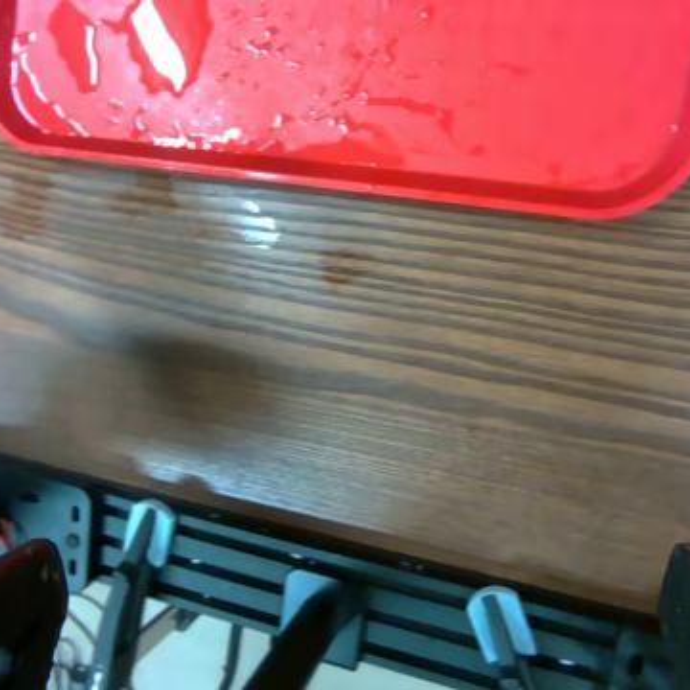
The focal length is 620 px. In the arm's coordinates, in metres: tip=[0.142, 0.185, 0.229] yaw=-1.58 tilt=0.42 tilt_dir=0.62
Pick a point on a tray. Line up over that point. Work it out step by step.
Tray: pixel (531, 106)
Where the gripper would land: (480, 369)
Gap right in the image ≈ 0.022 m
Gap up in the image ≈ 0.131 m
Image right, in the arm's axes = (cos(yaw), sin(yaw)) = (cos(-1.58), sin(-1.58)) = (-0.009, -1.000)
Image up, in the arm's axes = (-sin(yaw), cos(yaw)) = (1.000, -0.009)
Move = gap right · image right + gap up · image up = 0.022 · (-0.009, -1.000) + 0.131 · (1.000, -0.009) = (0.131, -0.023) m
Target = tip + move = (0.142, 0.185) + (0.131, -0.023) = (0.273, 0.162) m
Distance to move = √(0.131² + (-0.023)²) = 0.133 m
Lined up to begin with (within 0.02 m)? 0.133 ≥ 0.02, so no
